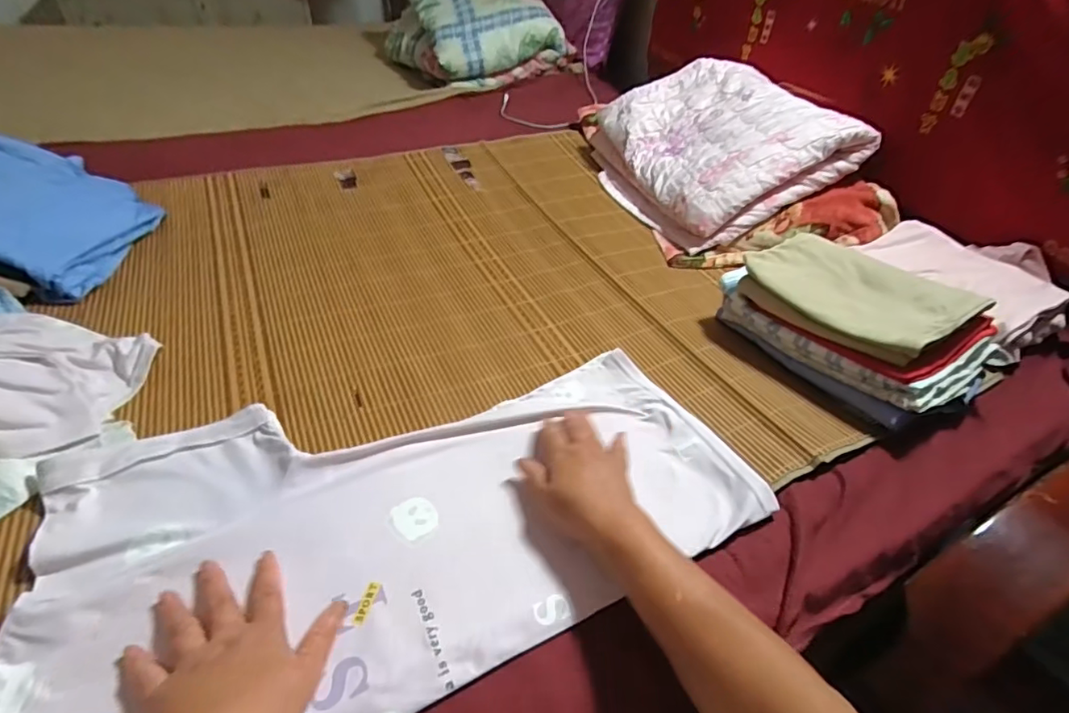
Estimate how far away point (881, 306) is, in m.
0.67
